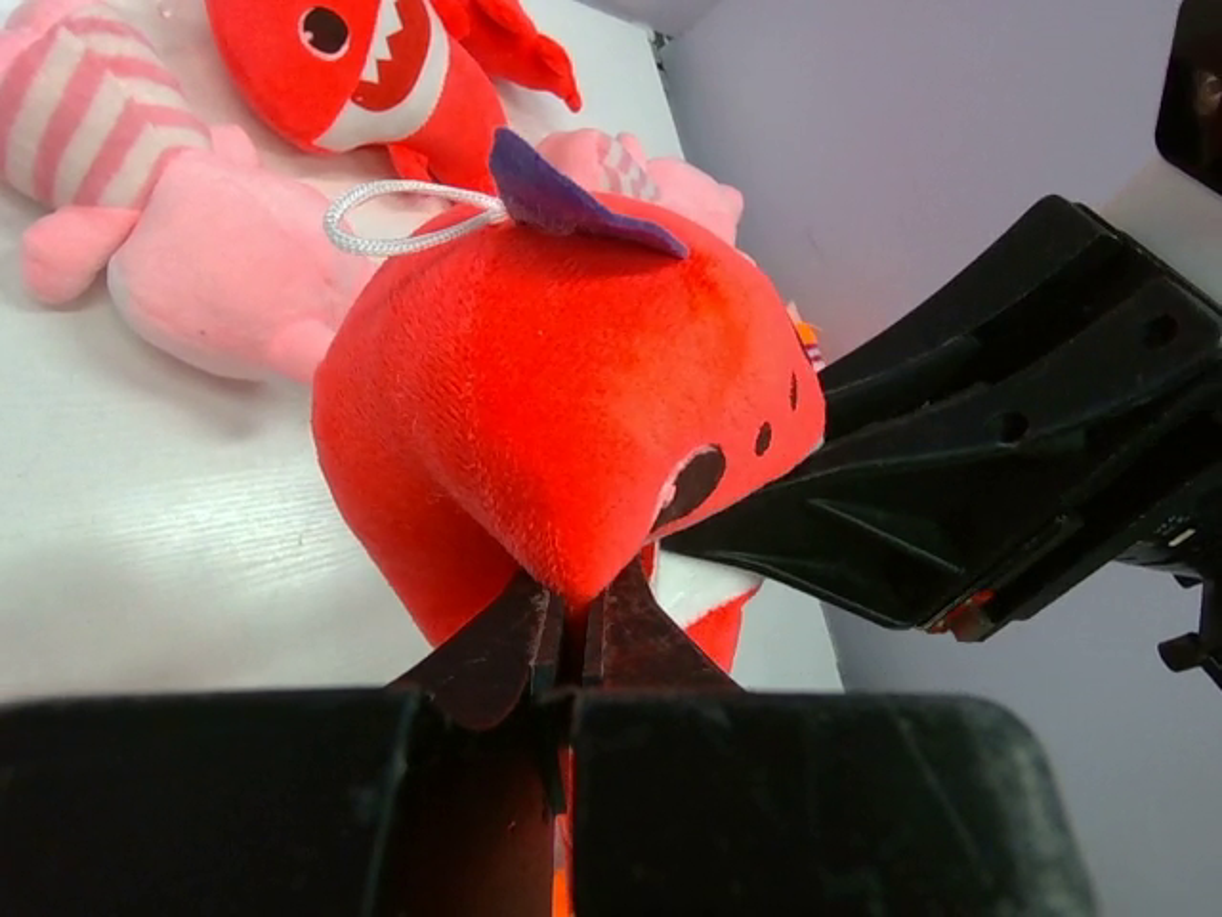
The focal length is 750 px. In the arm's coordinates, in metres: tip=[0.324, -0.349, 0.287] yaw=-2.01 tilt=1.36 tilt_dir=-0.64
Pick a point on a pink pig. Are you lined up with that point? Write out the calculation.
Pink pig: pixel (600, 161)
Going straight down, the gripper lands at: (587, 550)
Gap right in the image ≈ 0.165 m
Gap up in the image ≈ 0.345 m
Image right, in the arm's axes = (cos(yaw), sin(yaw)) = (cos(-2.01), sin(-2.01)) = (-0.425, -0.905)
Image up, in the arm's axes = (-sin(yaw), cos(yaw)) = (0.905, -0.425)
Move = gap right × image right + gap up × image up = 0.165 × (-0.425, -0.905) + 0.345 × (0.905, -0.425) = (0.242, -0.296) m
Goal = tip + move = (0.324, -0.349) + (0.242, -0.296) = (0.566, -0.645) m
Distance to move = √(0.242² + (-0.296)²) = 0.382 m
Lined up (within 0.02 m)? 0.382 ≥ 0.02, so no
